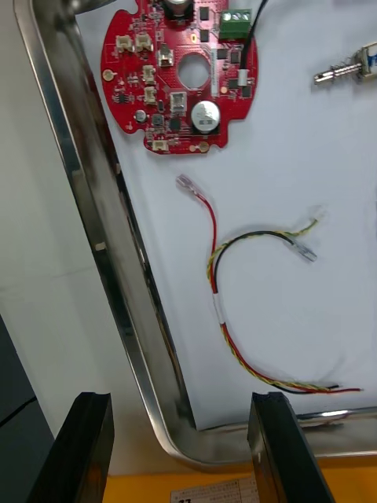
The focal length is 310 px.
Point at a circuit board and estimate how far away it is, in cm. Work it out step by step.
Pixel: (140, 64)
Endpoints: (102, 77), (257, 77)
Span in pixels = 257 - 102 = 155 px
Physical span ≈ 8.9 cm
Distance = focal length · physical span / span in pixels = 310 · 8.9 / 155 = 17.8 cm
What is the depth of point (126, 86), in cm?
18.0
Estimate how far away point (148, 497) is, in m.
0.25
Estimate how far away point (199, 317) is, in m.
0.22
